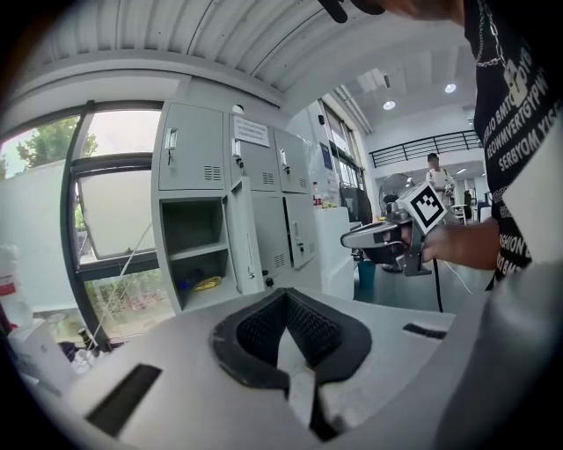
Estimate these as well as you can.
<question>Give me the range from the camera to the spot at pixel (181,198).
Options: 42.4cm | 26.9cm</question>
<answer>42.4cm</answer>
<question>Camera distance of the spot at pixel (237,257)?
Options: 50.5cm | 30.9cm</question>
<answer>50.5cm</answer>
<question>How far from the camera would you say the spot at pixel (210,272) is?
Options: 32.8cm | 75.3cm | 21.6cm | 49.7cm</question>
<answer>75.3cm</answer>
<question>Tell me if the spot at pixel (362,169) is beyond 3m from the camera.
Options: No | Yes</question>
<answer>Yes</answer>
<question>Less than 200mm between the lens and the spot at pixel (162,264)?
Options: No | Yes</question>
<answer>No</answer>
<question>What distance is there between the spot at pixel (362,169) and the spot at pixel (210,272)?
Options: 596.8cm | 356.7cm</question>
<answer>596.8cm</answer>
